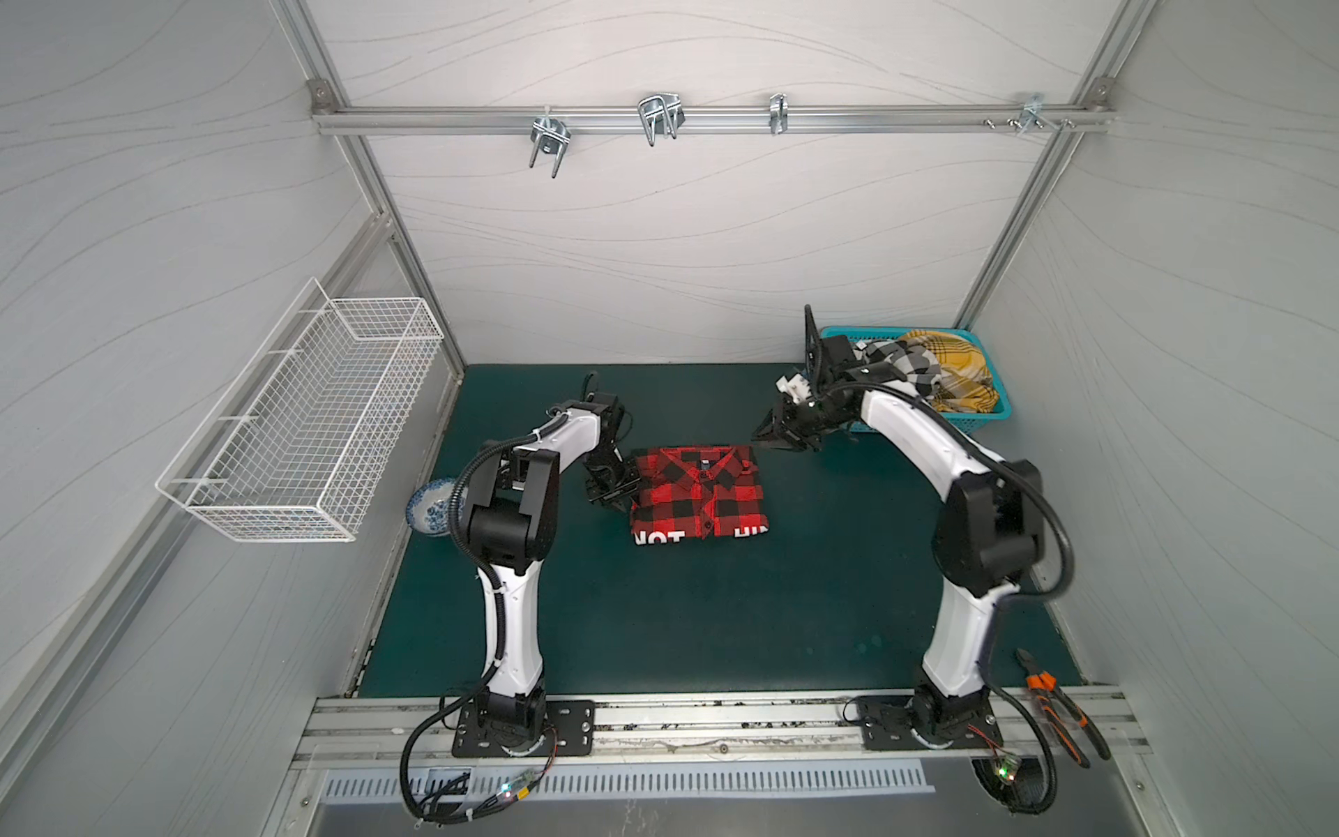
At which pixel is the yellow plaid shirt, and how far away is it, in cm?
(966, 383), 107.0 cm
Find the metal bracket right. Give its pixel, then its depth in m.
(1033, 114), 0.790 m
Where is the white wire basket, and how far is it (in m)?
(307, 441), 0.702 m
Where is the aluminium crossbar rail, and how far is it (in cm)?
(735, 118), 81.1 cm
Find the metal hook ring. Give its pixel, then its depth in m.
(779, 124), 0.805 m
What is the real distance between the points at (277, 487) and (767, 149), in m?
0.901
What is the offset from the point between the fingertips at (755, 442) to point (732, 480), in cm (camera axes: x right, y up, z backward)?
-3.3, -7.9, -8.6
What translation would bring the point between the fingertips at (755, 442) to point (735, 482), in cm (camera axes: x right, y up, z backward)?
-2.7, -8.3, -8.9
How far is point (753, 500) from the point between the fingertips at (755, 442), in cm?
12.6
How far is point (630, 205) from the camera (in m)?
0.966
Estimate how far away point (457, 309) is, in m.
1.161
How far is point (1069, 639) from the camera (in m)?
0.884
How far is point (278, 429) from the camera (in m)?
0.675
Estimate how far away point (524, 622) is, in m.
0.621
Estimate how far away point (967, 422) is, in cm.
105.5
